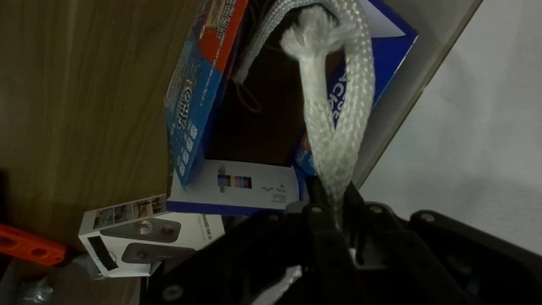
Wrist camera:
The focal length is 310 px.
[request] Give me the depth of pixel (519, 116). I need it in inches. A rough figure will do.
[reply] 10 inches
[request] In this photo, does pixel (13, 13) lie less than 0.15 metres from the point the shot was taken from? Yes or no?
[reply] No
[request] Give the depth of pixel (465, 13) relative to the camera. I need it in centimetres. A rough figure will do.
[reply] 30 centimetres
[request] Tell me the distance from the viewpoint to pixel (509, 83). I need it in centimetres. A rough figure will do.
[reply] 26 centimetres
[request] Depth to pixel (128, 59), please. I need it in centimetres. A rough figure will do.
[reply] 44 centimetres
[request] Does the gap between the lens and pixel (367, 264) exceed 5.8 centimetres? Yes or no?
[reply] Yes
